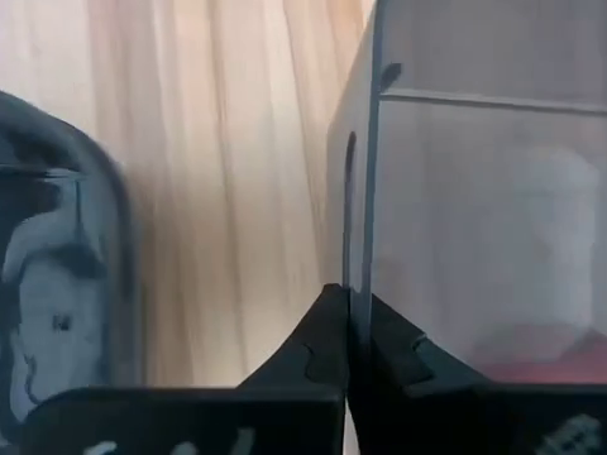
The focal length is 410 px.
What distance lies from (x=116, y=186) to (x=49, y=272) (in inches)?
1.68

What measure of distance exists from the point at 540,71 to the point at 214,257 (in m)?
0.189

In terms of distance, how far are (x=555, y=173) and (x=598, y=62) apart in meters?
0.065

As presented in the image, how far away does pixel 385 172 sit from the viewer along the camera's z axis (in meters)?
0.195

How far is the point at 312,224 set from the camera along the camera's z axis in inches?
7.48

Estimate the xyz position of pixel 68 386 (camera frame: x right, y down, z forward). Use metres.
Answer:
(-0.095, 0.064, 0.165)

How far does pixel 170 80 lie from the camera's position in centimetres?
17.3

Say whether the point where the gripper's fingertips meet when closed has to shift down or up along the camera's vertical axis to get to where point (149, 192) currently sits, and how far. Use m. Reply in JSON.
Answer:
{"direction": "up", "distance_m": 0.034}

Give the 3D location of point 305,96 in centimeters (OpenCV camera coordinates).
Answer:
(0.1, -5.9, 18.6)

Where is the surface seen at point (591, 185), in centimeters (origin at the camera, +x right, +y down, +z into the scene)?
(15.3, -2.2, 21.3)

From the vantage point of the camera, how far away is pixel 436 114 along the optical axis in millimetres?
199

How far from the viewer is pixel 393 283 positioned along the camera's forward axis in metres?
0.198

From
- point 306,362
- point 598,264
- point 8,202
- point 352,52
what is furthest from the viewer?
point 598,264

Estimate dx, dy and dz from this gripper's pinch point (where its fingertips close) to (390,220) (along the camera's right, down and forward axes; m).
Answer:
(0.030, -0.023, 0.087)

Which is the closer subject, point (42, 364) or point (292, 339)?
point (292, 339)

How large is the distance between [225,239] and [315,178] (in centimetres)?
4.9

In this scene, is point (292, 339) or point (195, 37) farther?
point (195, 37)

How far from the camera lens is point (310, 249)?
7.51 inches

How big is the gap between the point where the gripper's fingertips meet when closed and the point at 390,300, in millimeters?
95

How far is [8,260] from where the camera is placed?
16.0 cm

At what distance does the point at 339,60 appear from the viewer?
0.189m

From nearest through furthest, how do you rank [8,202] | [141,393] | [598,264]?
[141,393] < [8,202] < [598,264]

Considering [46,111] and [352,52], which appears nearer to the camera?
[46,111]

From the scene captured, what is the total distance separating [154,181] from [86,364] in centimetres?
8.0

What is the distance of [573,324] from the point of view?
210 millimetres

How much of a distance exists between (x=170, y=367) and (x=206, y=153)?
9.4 centimetres

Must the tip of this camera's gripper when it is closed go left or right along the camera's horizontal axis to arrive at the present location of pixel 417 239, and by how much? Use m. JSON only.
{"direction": "right", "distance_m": 0.044}
